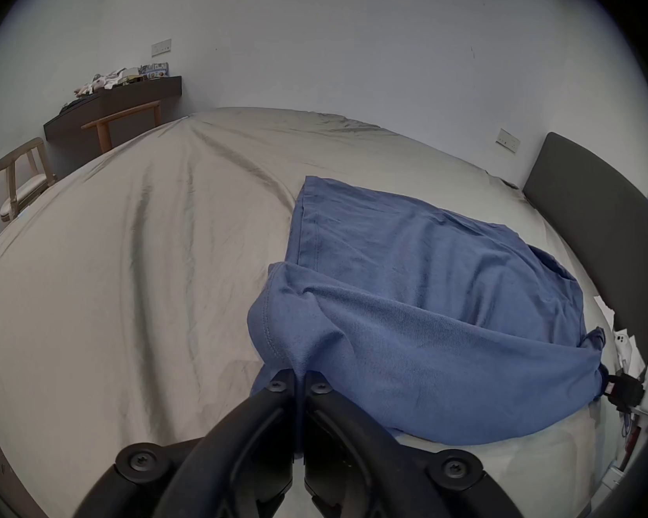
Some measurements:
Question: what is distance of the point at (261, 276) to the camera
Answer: 20.0 centimeters

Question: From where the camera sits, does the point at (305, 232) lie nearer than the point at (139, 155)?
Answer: yes

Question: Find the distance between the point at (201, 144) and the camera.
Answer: 46.0 centimeters

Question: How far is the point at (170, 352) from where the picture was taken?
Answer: 12.9 centimeters

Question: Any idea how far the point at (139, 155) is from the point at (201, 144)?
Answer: 17.1 centimeters

